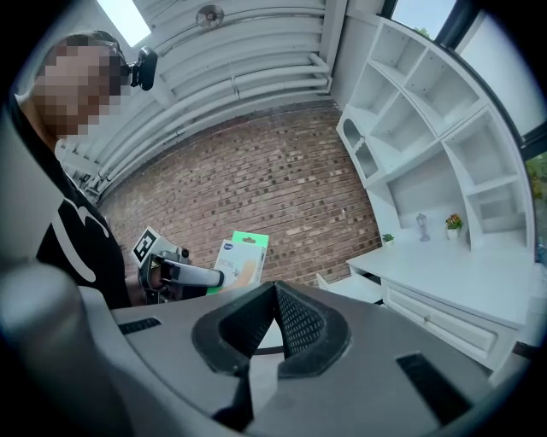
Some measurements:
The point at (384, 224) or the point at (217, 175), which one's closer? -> The point at (384, 224)
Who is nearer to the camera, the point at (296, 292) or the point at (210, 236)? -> The point at (296, 292)
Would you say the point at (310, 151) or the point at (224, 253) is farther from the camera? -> The point at (310, 151)
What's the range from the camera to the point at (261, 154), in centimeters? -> 119.4 centimetres
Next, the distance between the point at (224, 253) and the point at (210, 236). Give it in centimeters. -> 105.0 centimetres
